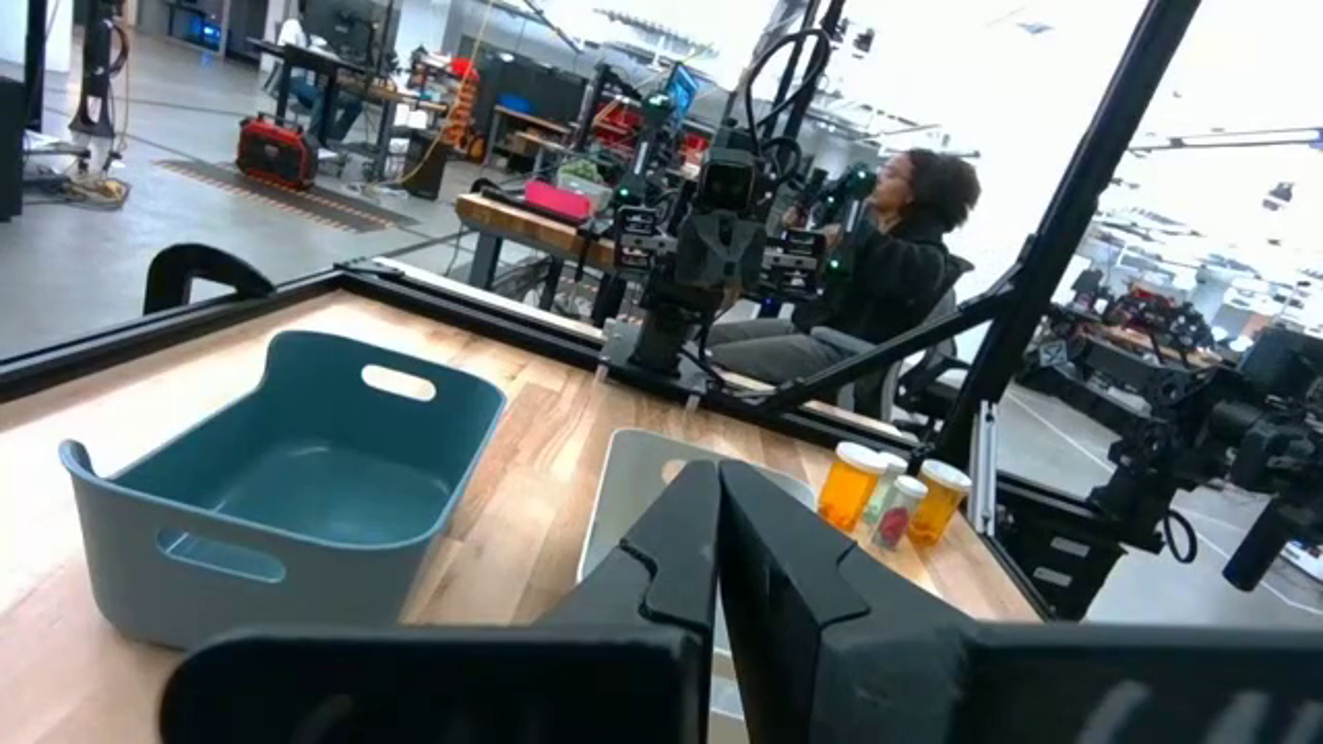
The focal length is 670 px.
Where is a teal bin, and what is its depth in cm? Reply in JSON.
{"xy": [292, 546], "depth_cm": 25.4}
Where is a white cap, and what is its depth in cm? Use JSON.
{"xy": [943, 474], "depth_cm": 62.8}
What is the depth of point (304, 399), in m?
0.425
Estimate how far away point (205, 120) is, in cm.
518.1
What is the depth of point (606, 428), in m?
0.637
